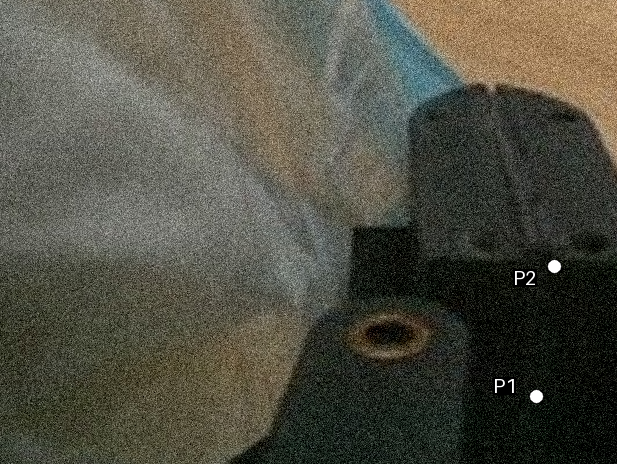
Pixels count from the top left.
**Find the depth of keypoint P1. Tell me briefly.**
The camera is 8.2cm from keypoint P1.

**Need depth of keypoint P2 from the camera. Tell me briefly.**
Close to 8.0cm.

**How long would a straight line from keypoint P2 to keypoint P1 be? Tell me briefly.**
1.1cm or so.

